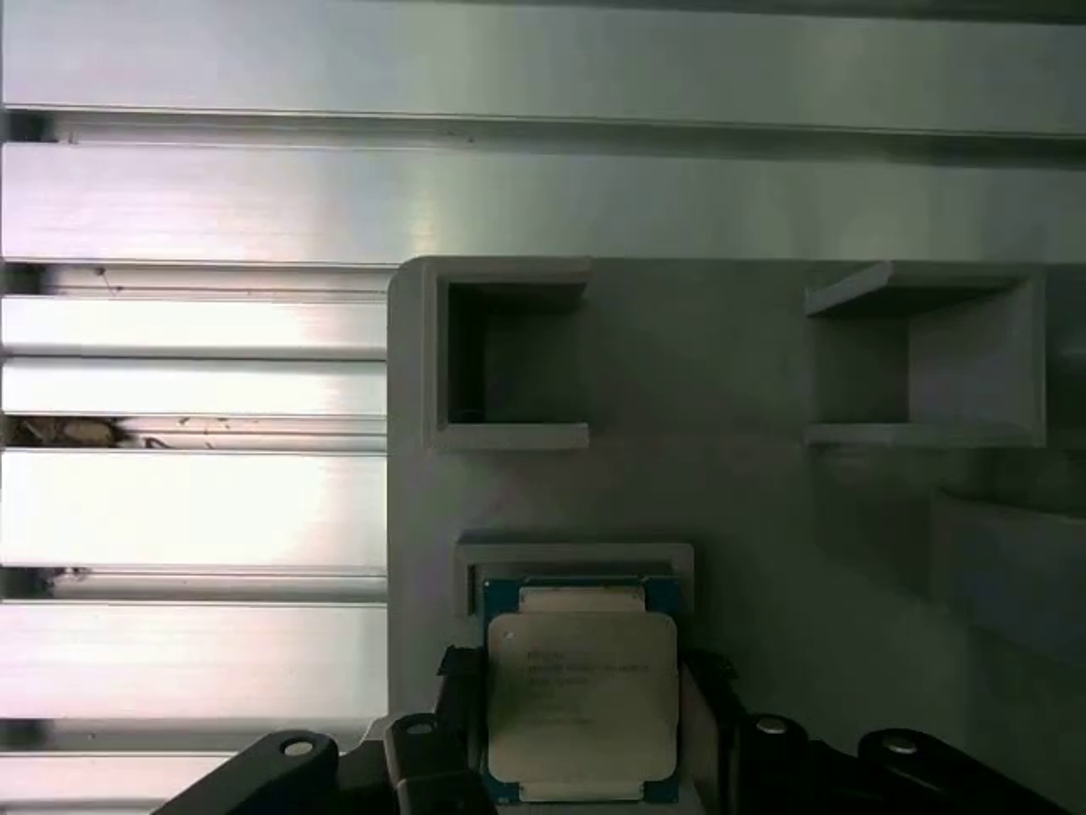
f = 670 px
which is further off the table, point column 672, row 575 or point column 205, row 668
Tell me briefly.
It's point column 672, row 575.

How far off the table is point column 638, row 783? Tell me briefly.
Its height is 3.2 cm.

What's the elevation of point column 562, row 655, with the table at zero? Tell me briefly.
Its height is 3.3 cm.

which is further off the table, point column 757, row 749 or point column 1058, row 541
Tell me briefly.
It's point column 757, row 749.

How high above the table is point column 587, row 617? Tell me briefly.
It's 3.3 cm up.

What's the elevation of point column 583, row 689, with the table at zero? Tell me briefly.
It's 3.3 cm up.

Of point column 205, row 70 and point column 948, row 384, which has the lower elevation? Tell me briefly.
It's point column 205, row 70.

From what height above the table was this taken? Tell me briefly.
The camera is at 17.6 cm.

